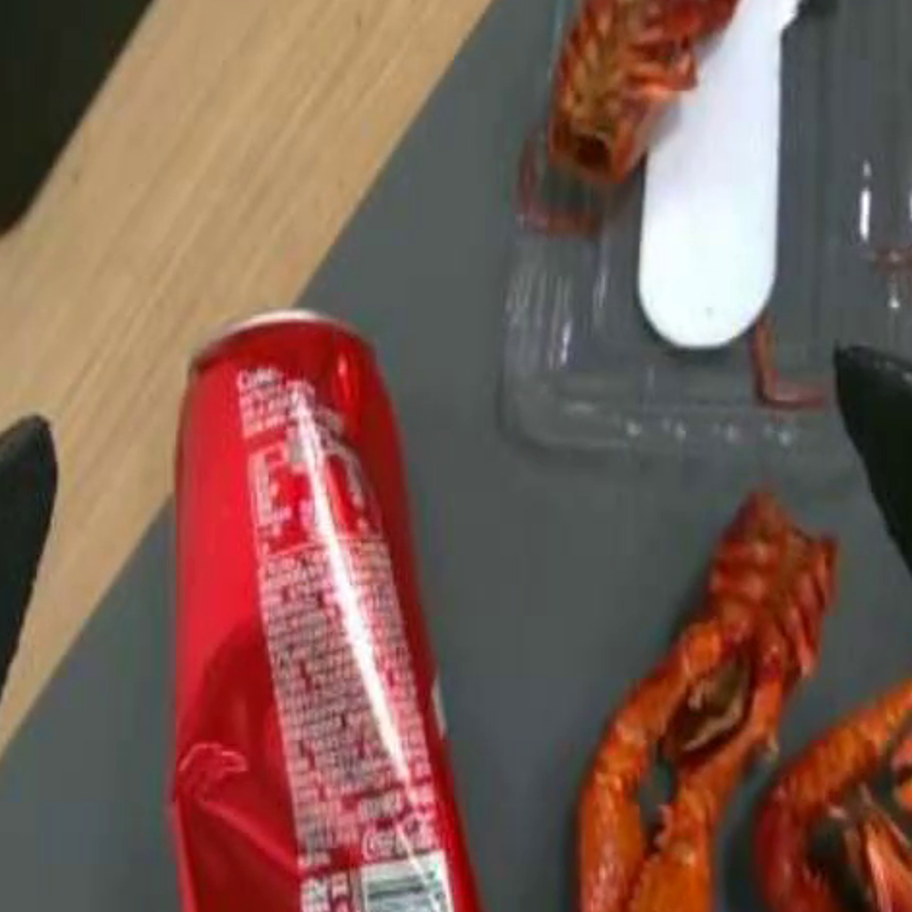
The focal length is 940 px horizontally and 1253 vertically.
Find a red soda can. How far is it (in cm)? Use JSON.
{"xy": [315, 671], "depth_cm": 22.0}
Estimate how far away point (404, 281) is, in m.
0.294
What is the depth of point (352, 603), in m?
0.221
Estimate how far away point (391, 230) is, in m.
0.302
